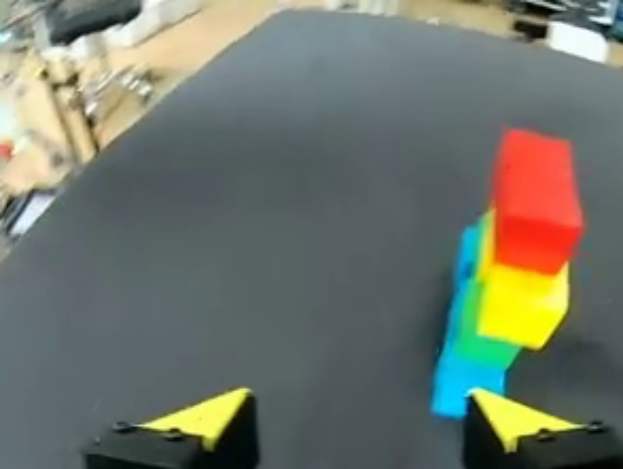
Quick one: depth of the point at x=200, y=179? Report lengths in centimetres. Maybe 36.3cm.
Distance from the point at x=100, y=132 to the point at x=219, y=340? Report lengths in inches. Just about 78.6in.
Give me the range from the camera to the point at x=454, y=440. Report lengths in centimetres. About 20.2cm from the camera.
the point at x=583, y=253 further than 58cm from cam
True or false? False.
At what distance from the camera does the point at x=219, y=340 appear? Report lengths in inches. Close to 10.0in.
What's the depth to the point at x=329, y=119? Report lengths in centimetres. Its depth is about 42.0cm.
